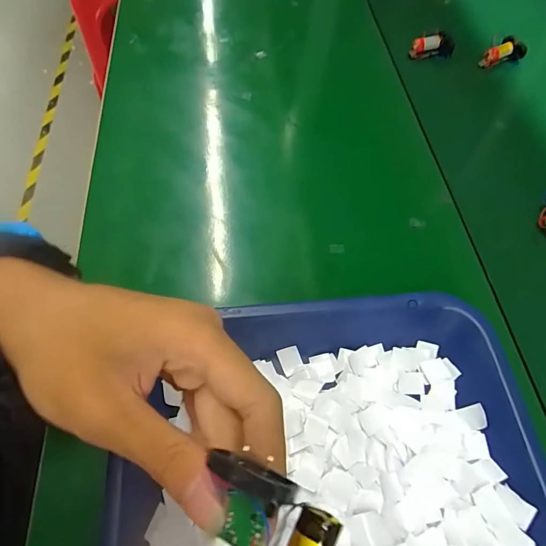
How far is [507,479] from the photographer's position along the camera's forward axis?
231 millimetres

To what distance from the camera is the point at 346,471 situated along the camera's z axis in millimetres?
238

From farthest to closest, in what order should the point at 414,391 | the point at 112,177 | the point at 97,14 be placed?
the point at 97,14
the point at 112,177
the point at 414,391

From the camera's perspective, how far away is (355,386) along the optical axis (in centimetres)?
27.1

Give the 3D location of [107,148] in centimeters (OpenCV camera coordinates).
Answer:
(-16.0, -12.1, 37.5)

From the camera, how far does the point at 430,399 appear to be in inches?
10.69

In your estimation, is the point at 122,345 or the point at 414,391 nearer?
the point at 122,345

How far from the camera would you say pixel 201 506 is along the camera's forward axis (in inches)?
5.36

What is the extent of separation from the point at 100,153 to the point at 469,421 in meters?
0.383

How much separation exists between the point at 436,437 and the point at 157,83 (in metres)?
0.442

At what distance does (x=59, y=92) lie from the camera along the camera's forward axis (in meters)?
1.657

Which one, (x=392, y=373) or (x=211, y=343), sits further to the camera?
(x=392, y=373)

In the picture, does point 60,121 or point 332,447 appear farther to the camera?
point 60,121

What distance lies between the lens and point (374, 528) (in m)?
0.216

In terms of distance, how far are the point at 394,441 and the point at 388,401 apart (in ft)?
0.087

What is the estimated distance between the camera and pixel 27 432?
26.7 centimetres

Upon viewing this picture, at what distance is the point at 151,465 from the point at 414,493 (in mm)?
170

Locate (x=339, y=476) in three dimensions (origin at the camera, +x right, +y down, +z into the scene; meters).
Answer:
(0.040, 0.124, 0.236)

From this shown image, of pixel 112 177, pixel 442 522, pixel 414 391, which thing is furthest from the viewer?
pixel 112 177

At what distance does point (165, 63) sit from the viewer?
46.7 cm

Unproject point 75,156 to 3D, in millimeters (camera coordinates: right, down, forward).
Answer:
(-931, -550, 1826)

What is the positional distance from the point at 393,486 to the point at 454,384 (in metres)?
0.084

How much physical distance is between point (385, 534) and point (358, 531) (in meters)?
0.014
